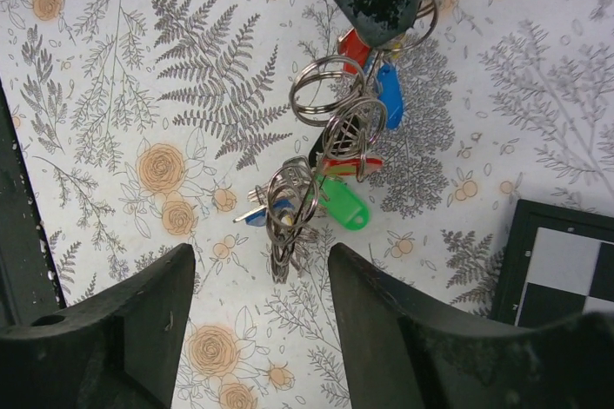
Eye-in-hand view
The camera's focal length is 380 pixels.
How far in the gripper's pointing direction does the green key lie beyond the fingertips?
roughly 9.1 cm
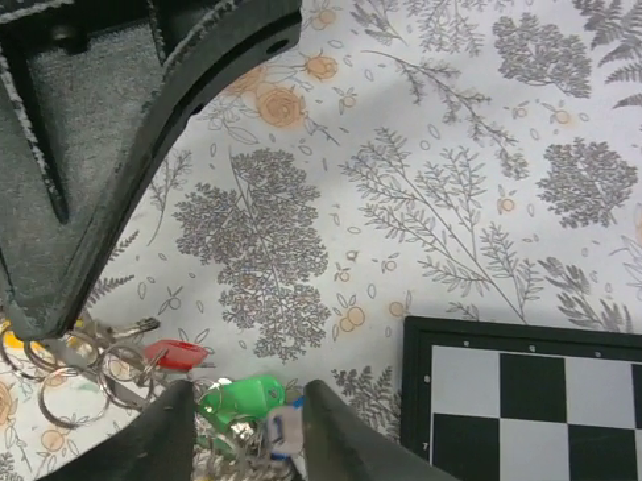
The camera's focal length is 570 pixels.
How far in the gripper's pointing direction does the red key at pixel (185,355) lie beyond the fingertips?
roughly 11.0 cm
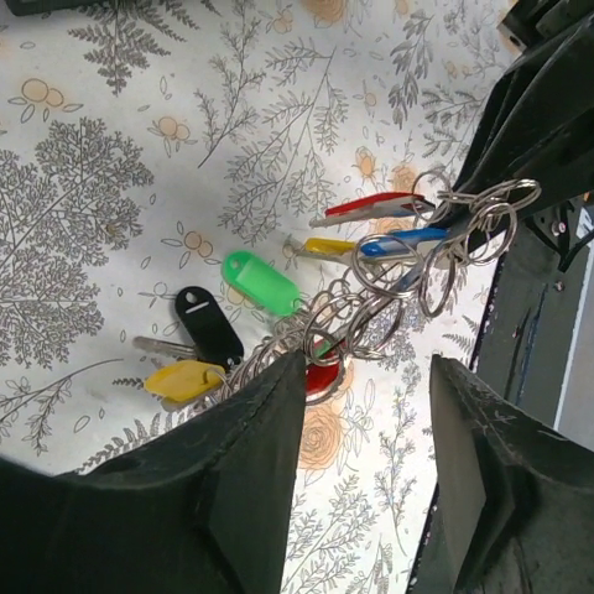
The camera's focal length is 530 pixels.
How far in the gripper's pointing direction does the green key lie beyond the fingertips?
roughly 11.8 cm
